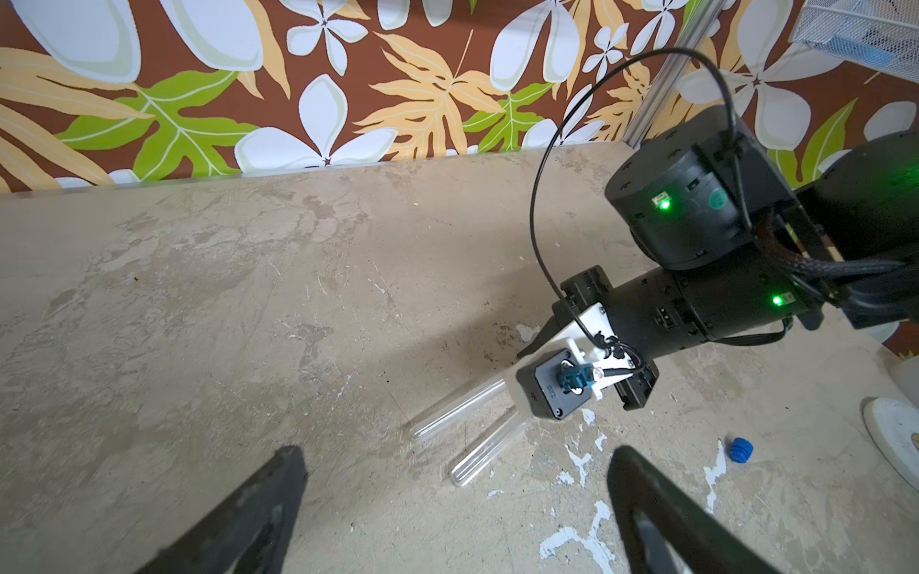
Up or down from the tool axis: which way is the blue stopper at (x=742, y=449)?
down
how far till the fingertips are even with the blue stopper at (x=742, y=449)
0.150 meters
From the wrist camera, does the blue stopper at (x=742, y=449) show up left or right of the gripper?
right
